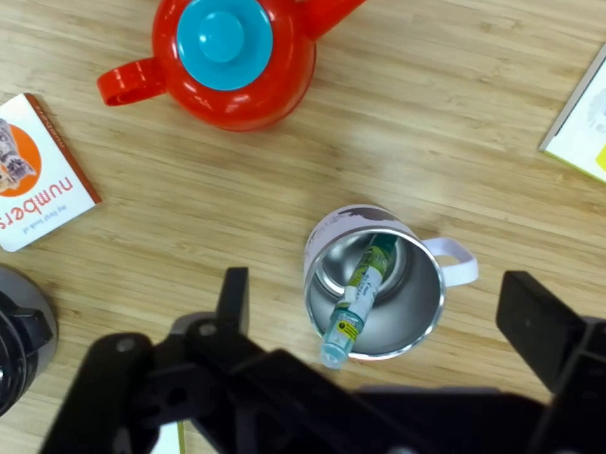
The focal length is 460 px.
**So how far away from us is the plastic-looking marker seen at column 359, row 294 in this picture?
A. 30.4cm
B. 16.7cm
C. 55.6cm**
A.

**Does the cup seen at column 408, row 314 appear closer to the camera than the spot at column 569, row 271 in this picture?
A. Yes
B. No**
A.

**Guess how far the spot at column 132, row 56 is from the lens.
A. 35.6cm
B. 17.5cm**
A.

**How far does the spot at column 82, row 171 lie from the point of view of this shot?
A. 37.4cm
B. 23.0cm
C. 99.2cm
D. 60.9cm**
A.

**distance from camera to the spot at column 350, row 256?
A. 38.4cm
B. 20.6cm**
A.

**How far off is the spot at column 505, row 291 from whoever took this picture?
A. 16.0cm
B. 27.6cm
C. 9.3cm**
A.

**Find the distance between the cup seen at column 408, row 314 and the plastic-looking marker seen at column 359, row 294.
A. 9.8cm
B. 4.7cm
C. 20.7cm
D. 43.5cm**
B.

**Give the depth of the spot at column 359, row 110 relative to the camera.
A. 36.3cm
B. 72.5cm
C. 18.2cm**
A.

